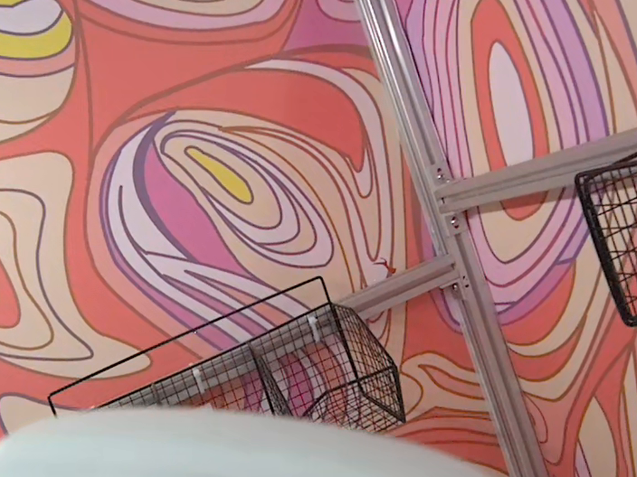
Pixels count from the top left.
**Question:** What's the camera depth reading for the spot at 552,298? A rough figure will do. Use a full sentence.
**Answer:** The distance between the lens and the spot at 552,298 is 74 centimeters.

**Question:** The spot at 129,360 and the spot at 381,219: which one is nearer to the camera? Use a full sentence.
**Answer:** Checking the spot at 129,360 against the spot at 381,219, the one with less depth is the spot at 129,360.

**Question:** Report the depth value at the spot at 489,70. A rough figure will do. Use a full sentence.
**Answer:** Measured from the camera, the spot at 489,70 is 72 centimeters away.

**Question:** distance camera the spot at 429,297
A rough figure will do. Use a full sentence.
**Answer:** The picture puts the spot at 429,297 at a depth of 84 centimeters.

